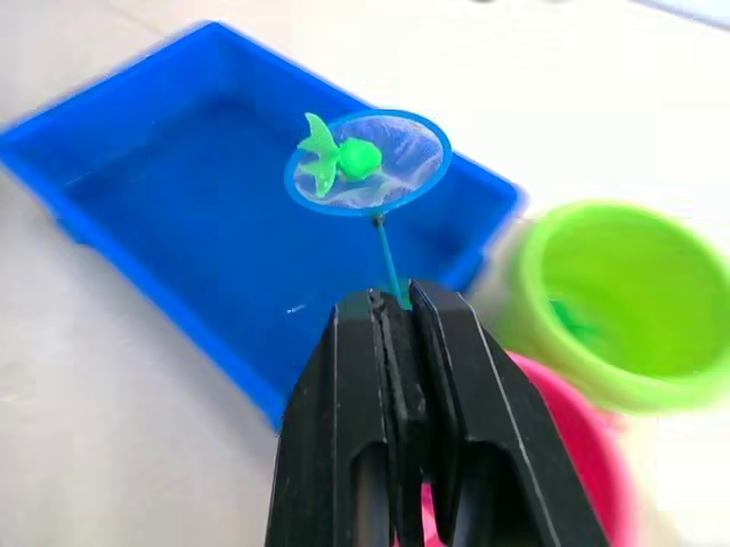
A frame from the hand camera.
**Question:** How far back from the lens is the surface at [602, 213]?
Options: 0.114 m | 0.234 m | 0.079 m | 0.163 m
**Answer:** 0.234 m

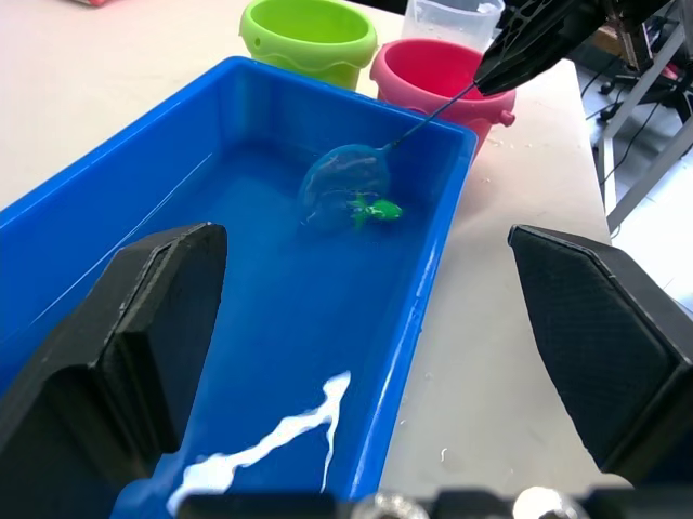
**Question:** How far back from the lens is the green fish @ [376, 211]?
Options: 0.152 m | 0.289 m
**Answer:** 0.289 m

